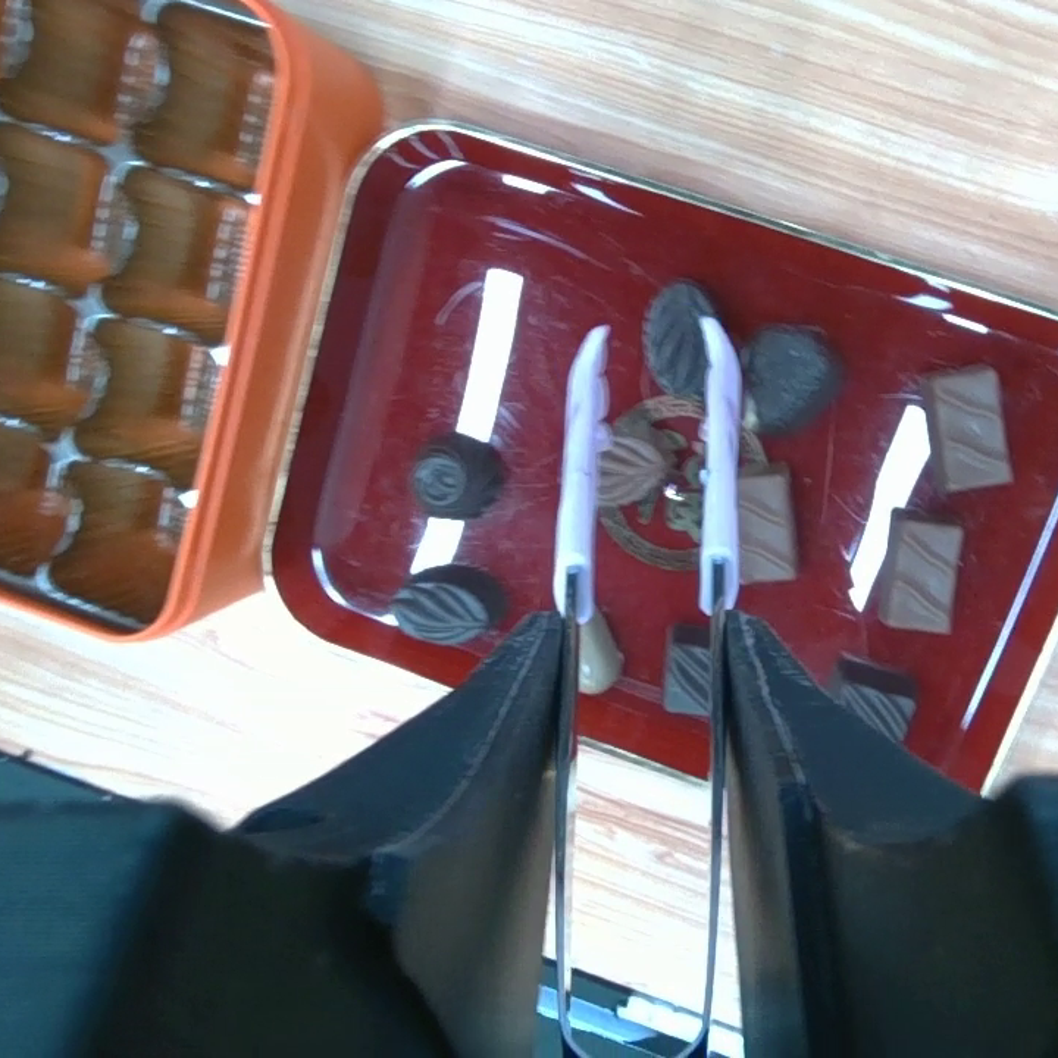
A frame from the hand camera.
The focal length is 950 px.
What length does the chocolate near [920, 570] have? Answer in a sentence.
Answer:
That's around 3 cm.
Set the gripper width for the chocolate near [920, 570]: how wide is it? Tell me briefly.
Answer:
Roughly 2 cm.
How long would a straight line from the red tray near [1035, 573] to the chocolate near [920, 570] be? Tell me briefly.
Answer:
Approximately 4 cm.
